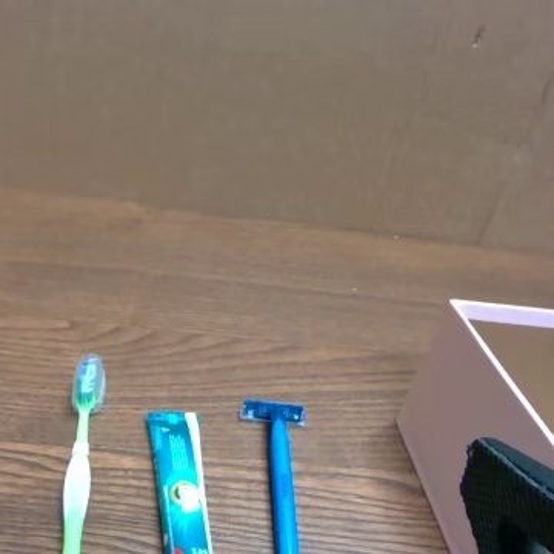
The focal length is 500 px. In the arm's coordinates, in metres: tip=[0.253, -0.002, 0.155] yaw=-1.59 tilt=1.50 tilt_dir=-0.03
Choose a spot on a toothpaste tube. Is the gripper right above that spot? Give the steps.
Toothpaste tube: pixel (176, 431)
Spot straight below the gripper: below the image
Offset right in the image ≈ -0.004 m
Offset up in the image ≈ 0.149 m
Image right, in the arm's axes = (cos(yaw), sin(yaw)) = (cos(-1.59), sin(-1.59)) = (-0.019, -1.000)
Image up, in the arm's axes = (-sin(yaw), cos(yaw)) = (1.000, -0.019)
Move = offset right × image right + offset up × image up = -0.004 × (-0.019, -1.000) + 0.149 × (1.000, -0.019) = (0.149, 0.001) m
New position = tip + move = (0.253, -0.002) + (0.149, 0.001) = (0.402, -0.001) m
Length of the move = √(0.149² + 0.001²) = 0.149 m
Lined up (within 0.02 m)? 0.149 ≥ 0.02, so no
